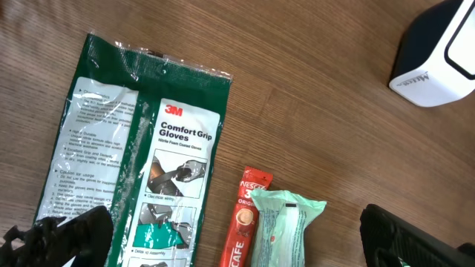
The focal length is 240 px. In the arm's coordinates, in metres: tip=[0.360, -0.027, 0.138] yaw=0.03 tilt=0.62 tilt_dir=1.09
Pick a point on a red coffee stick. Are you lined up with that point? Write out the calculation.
Red coffee stick: pixel (256, 178)
Spot straight below the gripper: (187, 180)
Gap right in the image ≈ 0.071 m
Gap up in the image ≈ 0.000 m
Image right, in the arm's axes = (cos(yaw), sin(yaw)) = (cos(0.03), sin(0.03)) = (1.000, 0.030)
Image up, in the arm's axes = (-sin(yaw), cos(yaw)) = (-0.030, 1.000)
Move = gap right * image right + gap up * image up = 0.071 * (1.000, 0.030) + 0.000 * (-0.030, 1.000) = (0.071, 0.002) m
New position = tip + move = (0.360, -0.027) + (0.071, 0.002) = (0.431, -0.025) m
Distance to move = sqrt(0.071^2 + 0.002^2) = 0.071 m
Lined up (within 0.02 m)? 0.071 >= 0.02, so no
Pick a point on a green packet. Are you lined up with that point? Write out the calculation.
Green packet: pixel (142, 119)
Spot straight below the gripper: (187, 180)
Gap right in the image ≈ -0.041 m
Gap up in the image ≈ 0.054 m
Image right, in the arm's axes = (cos(yaw), sin(yaw)) = (cos(0.03), sin(0.03)) = (1.000, 0.030)
Image up, in the arm's axes = (-sin(yaw), cos(yaw)) = (-0.030, 1.000)
Move = gap right * image right + gap up * image up = -0.041 * (1.000, 0.030) + 0.054 * (-0.030, 1.000) = (-0.043, 0.053) m
New position = tip + move = (0.360, -0.027) + (-0.043, 0.053) = (0.317, 0.026) m
Distance to move = sqrt((-0.043)^2 + 0.053^2) = 0.068 m
Lined up (within 0.02 m)? 0.068 >= 0.02, so no
